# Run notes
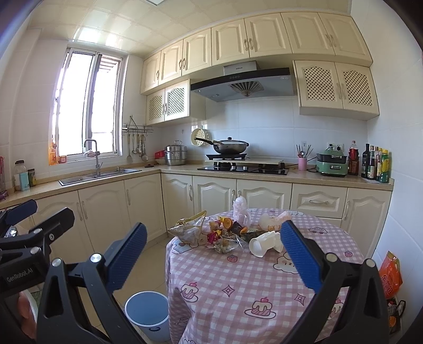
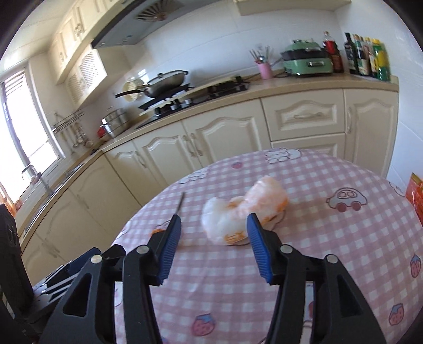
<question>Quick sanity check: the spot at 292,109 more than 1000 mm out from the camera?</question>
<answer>no</answer>
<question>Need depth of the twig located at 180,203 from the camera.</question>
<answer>around 321 mm</answer>
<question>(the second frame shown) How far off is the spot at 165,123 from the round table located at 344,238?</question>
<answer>around 877 mm</answer>
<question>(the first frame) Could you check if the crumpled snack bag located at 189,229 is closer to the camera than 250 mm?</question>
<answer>no</answer>
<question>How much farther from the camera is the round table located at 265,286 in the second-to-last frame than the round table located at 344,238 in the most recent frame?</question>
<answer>122 mm</answer>
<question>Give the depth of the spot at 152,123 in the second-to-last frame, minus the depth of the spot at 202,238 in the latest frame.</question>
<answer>1714 mm</answer>
